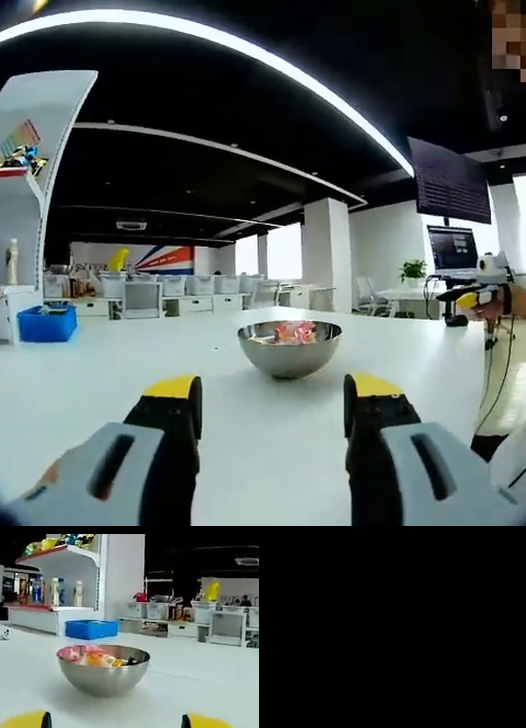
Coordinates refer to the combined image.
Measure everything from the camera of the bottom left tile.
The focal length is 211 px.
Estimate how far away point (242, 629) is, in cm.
205.5
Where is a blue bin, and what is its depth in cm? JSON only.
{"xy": [91, 629], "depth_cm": 111.5}
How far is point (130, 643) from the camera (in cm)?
105.9
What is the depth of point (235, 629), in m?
2.144
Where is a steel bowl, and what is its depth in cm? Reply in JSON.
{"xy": [103, 670], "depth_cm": 35.5}
